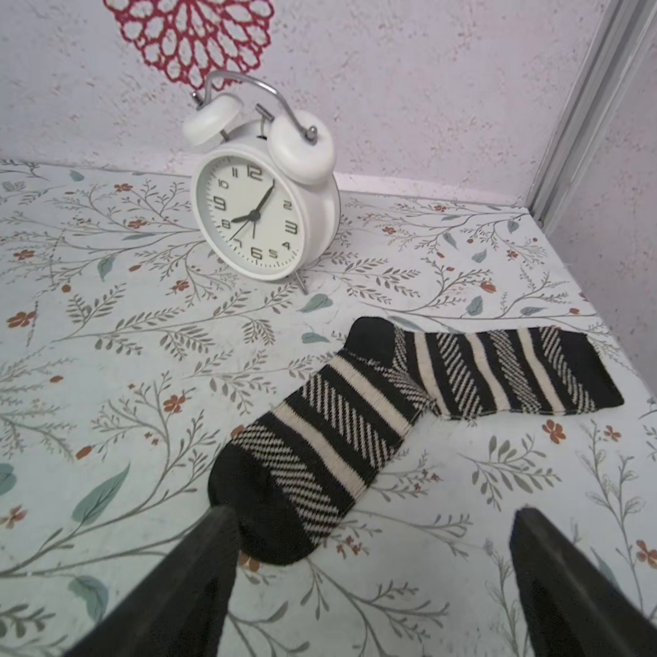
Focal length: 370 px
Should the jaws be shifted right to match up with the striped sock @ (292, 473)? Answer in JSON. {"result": false}
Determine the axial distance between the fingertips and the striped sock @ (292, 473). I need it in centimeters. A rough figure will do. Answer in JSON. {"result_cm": 9}
